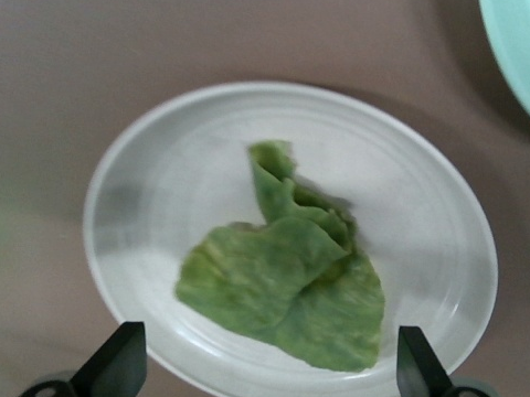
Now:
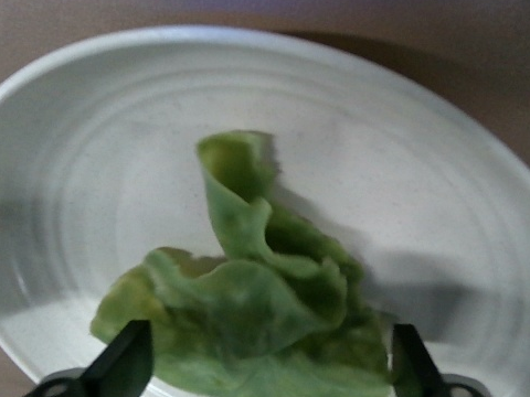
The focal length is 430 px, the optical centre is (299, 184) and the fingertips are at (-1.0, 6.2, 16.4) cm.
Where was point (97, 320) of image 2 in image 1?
[178, 281]
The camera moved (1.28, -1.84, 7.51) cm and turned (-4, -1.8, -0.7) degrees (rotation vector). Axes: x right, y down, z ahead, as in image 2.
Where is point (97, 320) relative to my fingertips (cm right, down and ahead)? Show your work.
Match in image 1: (178, 281)
Lens distortion: small
Without the rotation = (178, 281) rotated by (4, 1.8, 0.7) degrees = (193, 248)
Parallax in x = 193 - 97 = 96 px
Pixels from centre = 193 - 299 = -106 px
Depth = (focal length × move right - pixels from centre × move ahead) / parallax = (430 × 1.28 - (-106) × 7.51) / 96 = (550.4 - (-796.06)) / 96 = 1346.46 / 96 = 14.0 cm
Right of the camera = (x - centre x) × depth / focal length = (97 - 299) × 14.0 / 430 = -6.6 cm
Down from the camera = (y - centre y) × depth / focal length = (320 - 184) × 14.0 / 430 = 4.4 cm
Offset = (right, down, depth) - fingertips = (-6.6, 4.4, 14.0) - (-1.0, 6.2, 16.4) = (-5.6, -1.8, -2.4) cm
Is that point where the fingertips would close? no
